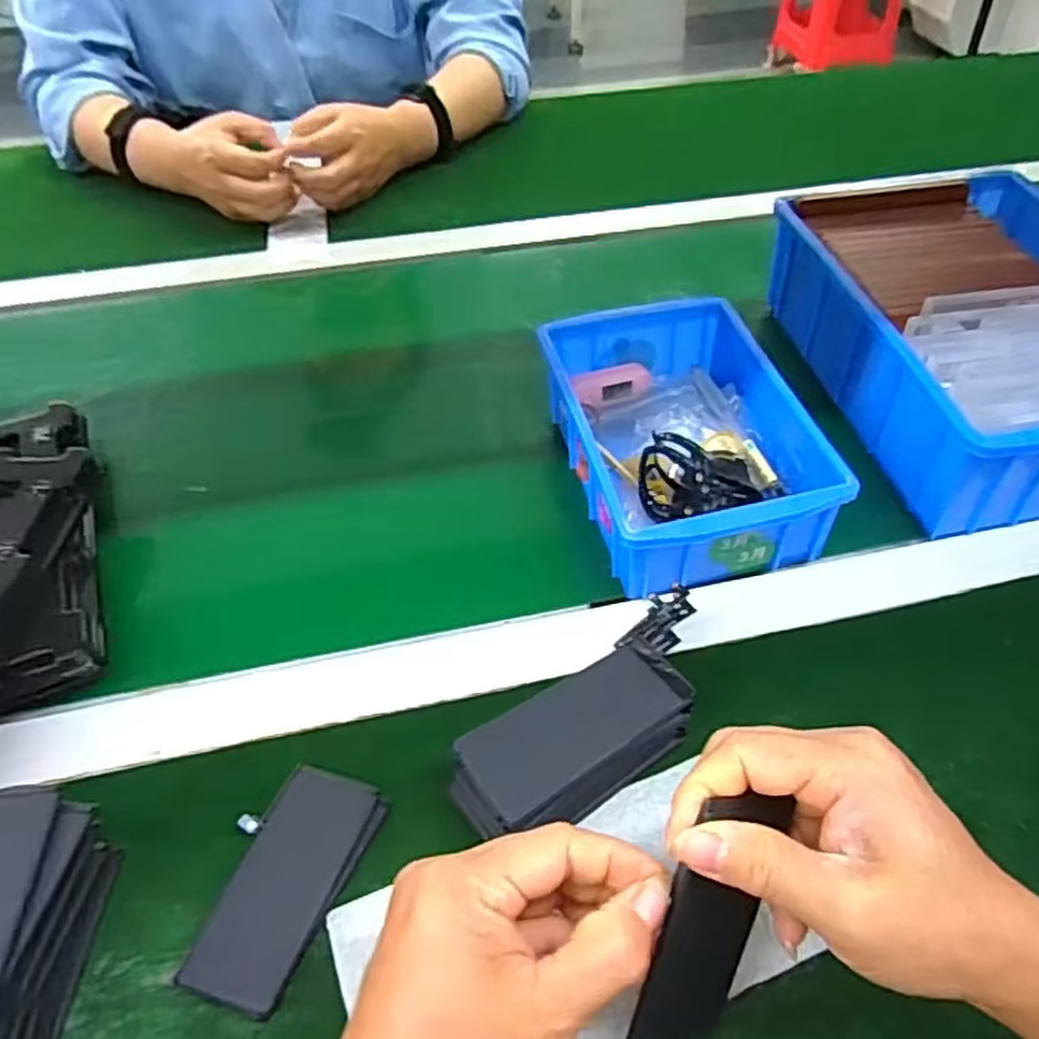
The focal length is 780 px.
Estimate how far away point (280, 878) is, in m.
0.336
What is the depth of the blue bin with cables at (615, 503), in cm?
48.7
